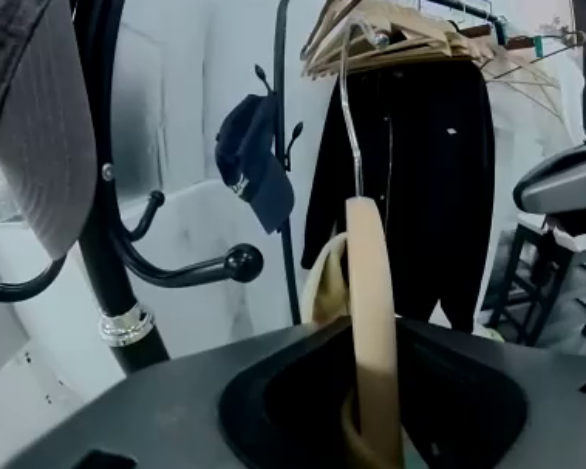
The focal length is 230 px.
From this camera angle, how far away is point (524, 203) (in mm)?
127

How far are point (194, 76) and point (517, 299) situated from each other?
1790 mm

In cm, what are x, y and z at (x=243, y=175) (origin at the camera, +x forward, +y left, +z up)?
(43.0, 9.3, 10.6)

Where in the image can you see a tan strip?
(370, 307)

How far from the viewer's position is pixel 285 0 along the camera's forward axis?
396 millimetres

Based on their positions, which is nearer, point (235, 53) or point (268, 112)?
point (268, 112)

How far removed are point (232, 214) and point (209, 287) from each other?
0.276 metres

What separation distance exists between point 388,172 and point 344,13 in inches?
15.07

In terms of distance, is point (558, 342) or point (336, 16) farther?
point (558, 342)

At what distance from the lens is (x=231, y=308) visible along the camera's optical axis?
2.644 ft

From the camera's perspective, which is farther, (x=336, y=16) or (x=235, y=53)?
(x=235, y=53)

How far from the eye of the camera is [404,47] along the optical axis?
1.129ft

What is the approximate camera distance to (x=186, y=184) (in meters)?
0.617

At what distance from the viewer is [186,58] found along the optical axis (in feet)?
1.684

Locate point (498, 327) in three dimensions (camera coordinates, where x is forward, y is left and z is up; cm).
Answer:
(102.4, -118.0, -61.6)

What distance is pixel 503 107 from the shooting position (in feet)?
1.510

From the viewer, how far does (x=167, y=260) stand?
19.43 inches

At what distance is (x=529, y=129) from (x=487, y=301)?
1.087 metres
